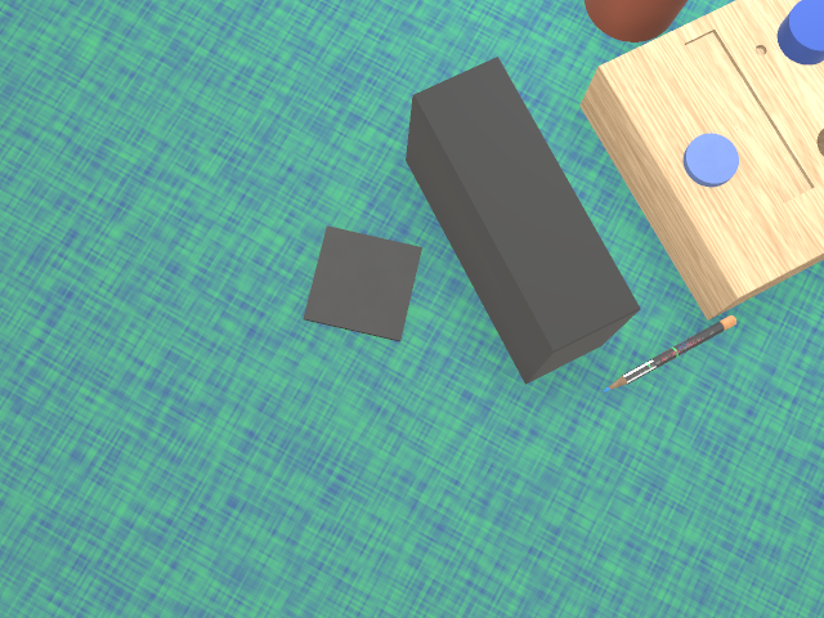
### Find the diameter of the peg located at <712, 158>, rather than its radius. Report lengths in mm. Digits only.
37

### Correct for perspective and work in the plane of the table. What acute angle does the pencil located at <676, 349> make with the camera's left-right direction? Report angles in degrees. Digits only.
29

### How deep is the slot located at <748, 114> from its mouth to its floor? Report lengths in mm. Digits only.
4

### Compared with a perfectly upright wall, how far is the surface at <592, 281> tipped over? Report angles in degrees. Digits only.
90

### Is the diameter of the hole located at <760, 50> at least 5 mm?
Yep

